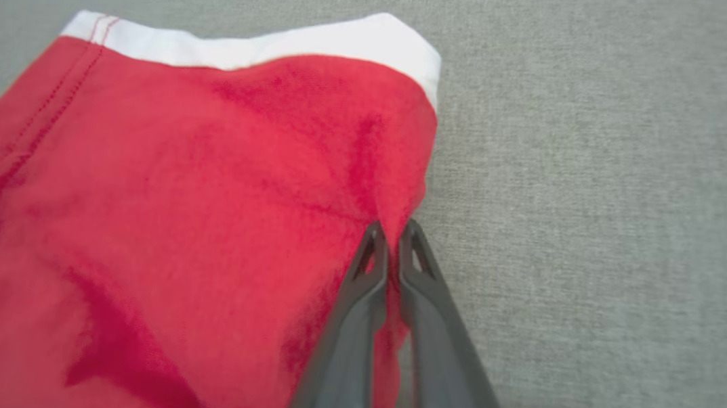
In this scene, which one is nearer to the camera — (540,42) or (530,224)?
(530,224)

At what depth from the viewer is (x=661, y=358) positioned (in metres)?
0.098

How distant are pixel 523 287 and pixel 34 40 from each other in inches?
13.45

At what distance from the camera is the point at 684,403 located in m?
0.093

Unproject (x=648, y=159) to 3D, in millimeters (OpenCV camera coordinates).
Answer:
(112, -18, 123)

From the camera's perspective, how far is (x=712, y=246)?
0.107 m

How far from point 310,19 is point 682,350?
219mm

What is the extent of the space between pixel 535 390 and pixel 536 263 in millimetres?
40

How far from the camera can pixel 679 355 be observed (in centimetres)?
9.7

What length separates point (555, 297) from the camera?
11.0 centimetres

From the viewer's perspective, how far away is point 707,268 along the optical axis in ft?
0.344

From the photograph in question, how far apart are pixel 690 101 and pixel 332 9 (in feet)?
0.590

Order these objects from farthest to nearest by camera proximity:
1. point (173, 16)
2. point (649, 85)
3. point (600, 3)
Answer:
point (173, 16), point (600, 3), point (649, 85)

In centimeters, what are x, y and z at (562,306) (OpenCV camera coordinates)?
(6.7, 3.5, 10.8)

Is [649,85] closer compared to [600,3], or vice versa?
[649,85]

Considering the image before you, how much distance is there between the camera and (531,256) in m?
0.116

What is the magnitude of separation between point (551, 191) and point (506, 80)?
0.188 feet

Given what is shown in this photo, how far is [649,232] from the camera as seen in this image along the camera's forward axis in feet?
0.369

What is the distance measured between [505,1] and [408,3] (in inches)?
2.02

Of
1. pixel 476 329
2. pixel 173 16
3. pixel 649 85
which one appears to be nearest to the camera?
pixel 476 329

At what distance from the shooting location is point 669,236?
0.364 ft

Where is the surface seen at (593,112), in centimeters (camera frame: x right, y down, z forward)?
(9.7, -3.9, 13.5)

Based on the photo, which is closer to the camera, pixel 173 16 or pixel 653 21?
pixel 653 21
